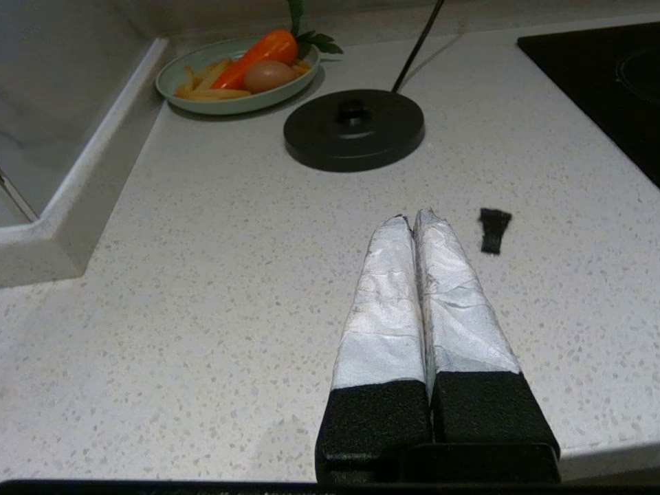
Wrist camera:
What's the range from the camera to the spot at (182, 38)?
635mm
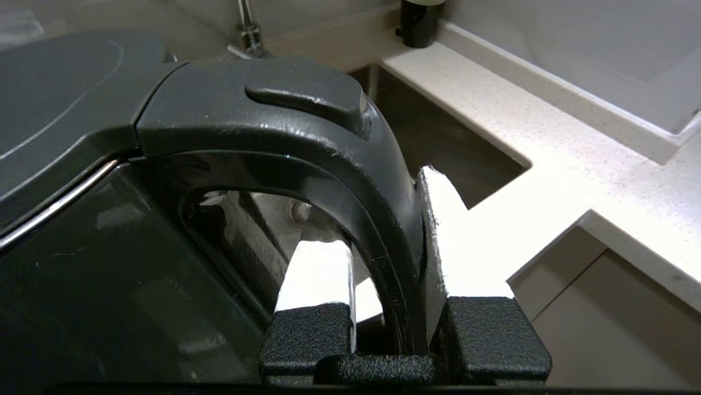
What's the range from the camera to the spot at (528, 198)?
503mm
